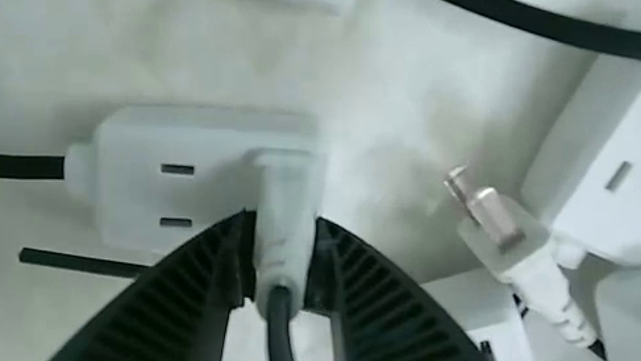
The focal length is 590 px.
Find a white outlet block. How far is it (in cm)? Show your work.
Position in the image: (162, 173)
Edges: (94, 205), (281, 114)
Apparent span = sqrt((281 - 94)**2 + (205 - 114)**2) = 208 px
Real span ~ 4.3 cm
Distance = focal length * real span / apparent span = 590 * 4.3 / 208 = 12.2 cm
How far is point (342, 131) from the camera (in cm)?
12.3
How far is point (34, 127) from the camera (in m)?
0.123
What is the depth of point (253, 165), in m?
0.121
